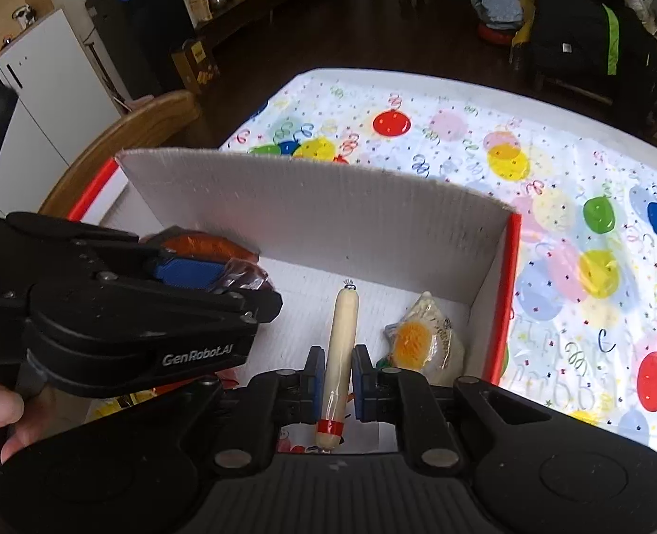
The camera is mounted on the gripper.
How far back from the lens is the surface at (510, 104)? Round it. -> about 35 centimetres
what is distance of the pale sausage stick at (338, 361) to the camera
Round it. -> about 13 centimetres
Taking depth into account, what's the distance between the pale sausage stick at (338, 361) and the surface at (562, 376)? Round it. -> about 18 centimetres
